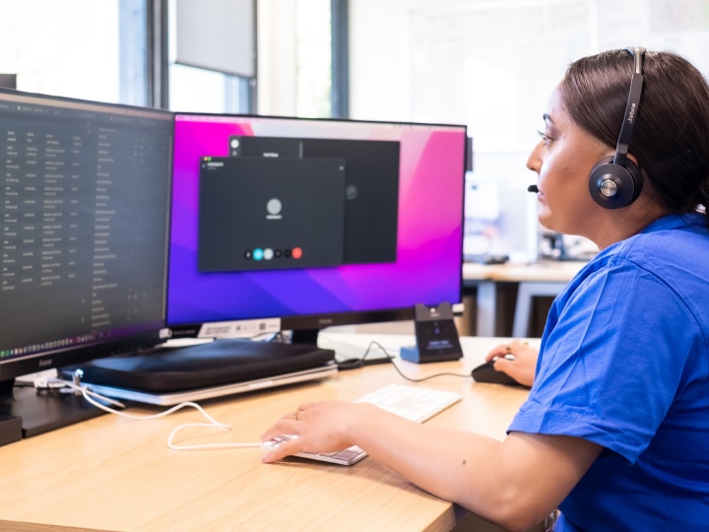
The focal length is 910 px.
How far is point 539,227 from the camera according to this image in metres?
4.26

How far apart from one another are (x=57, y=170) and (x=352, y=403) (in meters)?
0.55

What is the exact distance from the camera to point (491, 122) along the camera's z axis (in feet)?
17.6

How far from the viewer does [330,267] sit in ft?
5.71

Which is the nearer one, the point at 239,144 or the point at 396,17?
the point at 239,144

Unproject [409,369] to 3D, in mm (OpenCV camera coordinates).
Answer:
(105, 200, 1747)

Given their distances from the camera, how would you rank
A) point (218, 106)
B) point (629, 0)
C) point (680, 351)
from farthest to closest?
point (629, 0) → point (218, 106) → point (680, 351)

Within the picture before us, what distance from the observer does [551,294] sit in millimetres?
3782

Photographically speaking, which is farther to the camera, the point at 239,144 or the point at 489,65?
the point at 489,65

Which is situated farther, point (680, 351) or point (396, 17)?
point (396, 17)

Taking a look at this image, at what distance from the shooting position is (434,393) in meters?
1.50

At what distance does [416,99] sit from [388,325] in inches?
107

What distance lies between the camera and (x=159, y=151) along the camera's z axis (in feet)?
4.93

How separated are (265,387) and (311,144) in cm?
47

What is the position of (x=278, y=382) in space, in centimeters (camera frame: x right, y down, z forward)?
(-13, 20, 152)

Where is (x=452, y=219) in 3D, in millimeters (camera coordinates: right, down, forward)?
(202, -97, 1877)

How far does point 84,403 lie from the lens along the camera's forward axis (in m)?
1.38

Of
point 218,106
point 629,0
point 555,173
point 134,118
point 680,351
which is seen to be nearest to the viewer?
point 680,351

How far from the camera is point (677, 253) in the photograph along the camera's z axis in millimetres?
979

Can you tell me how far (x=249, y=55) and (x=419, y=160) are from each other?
2457mm

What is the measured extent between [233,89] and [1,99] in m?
2.92

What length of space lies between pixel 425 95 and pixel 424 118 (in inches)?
5.5

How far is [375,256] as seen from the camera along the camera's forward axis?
1.79 meters
